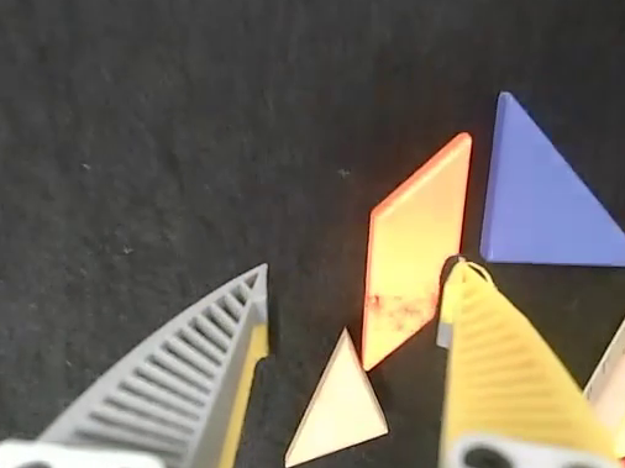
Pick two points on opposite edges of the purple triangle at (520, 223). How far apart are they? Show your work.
Real size: about 3.4 cm
Endpoints: (482, 255), (578, 177)
Size in the image = sqrt((578 - 482)^2 + (255 - 177)^2) = 124 px
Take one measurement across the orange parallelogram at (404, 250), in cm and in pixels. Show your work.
Real size: about 2.4 cm
Endpoints: (368, 246), (449, 255)
Size in the image = sqrt((449 - 368)^2 + (255 - 246)^2) = 81 px
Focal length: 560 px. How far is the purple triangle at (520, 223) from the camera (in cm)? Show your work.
Distance = focal length * real size / size in the image = 560 * 3.4 / 124 = 15.4 cm
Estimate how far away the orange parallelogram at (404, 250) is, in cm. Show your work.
Distance = focal length * real size / size in the image = 560 * 2.4 / 81 = 16.6 cm
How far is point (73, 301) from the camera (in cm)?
17.0
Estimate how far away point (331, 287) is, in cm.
16.9
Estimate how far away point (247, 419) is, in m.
0.179
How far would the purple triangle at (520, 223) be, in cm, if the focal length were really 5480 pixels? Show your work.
Distance = focal length * real size / size in the image = 5480 * 3.4 / 124 = 150.3 cm
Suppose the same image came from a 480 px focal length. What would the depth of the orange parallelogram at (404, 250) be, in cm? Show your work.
Distance = focal length * real size / size in the image = 480 * 2.4 / 81 = 14.2 cm
